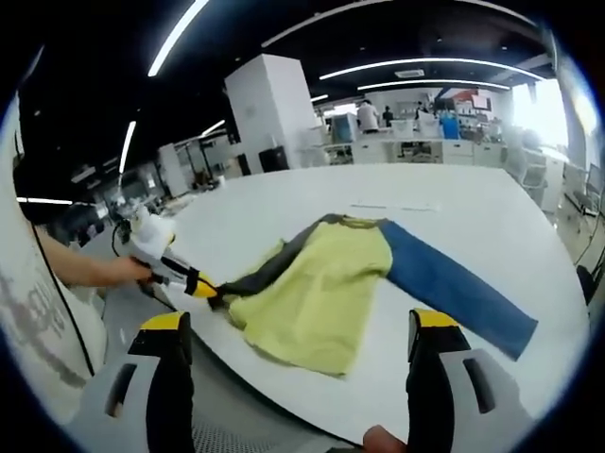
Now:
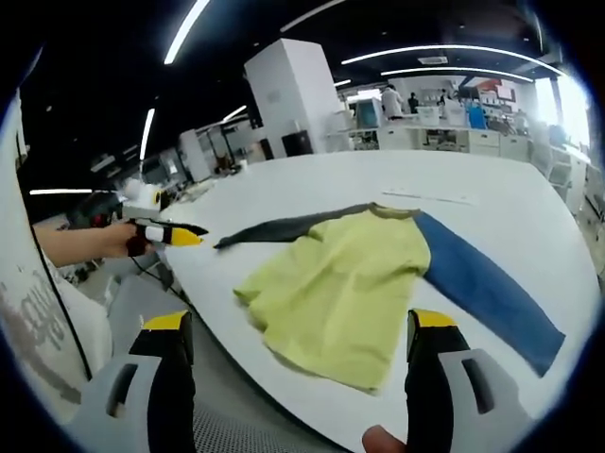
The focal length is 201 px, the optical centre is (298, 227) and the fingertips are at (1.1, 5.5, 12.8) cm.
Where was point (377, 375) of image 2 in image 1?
[345, 362]
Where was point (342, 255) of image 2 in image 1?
[311, 260]
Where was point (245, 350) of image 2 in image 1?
[225, 345]
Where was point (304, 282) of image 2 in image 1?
[278, 285]
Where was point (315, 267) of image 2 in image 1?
[287, 272]
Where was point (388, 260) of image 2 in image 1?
[352, 264]
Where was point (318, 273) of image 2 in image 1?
[289, 276]
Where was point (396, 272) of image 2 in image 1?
[360, 274]
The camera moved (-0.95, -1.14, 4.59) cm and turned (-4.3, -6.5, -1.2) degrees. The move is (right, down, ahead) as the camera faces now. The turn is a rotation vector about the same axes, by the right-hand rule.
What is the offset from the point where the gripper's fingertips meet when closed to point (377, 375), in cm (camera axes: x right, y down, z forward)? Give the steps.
Match in image 1: (345, 362)
Lens distortion: too large to triangulate
Estimated depth ≈ 17.2 cm
Right of the camera ≈ 9.3 cm
Down from the camera ≈ 17.4 cm
Offset = (right, down, depth) − fingertips = (9.3, 17.4, 17.2) − (1.1, 5.5, 12.8) = (8.2, 11.9, 4.4) cm
Between the fingers? no
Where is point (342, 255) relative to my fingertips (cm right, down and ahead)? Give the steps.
Match in image 1: (311, 260)
Lens distortion: small
Without the rotation = (311, 260) rotated by (4.3, 6.5, 1.2) degrees = (333, 246)
Parallax in x = 333 − 342 = -9 px, too small to triangulate
Estimated depth ≈ 36.5 cm
Right of the camera ≈ 8.3 cm
Down from the camera ≈ 5.3 cm
Offset = (right, down, depth) − fingertips = (8.3, 5.3, 36.5) − (1.1, 5.5, 12.8) = (7.2, -0.2, 23.7) cm
Between the fingers? no
